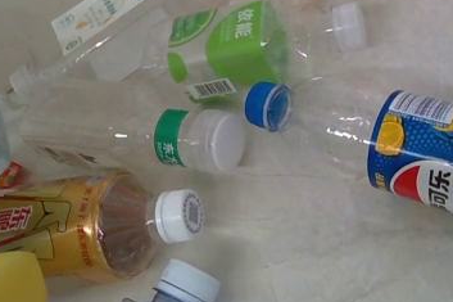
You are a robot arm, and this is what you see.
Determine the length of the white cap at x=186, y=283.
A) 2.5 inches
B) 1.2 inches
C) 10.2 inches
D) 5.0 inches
B
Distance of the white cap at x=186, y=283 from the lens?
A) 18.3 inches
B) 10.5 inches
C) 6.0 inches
B
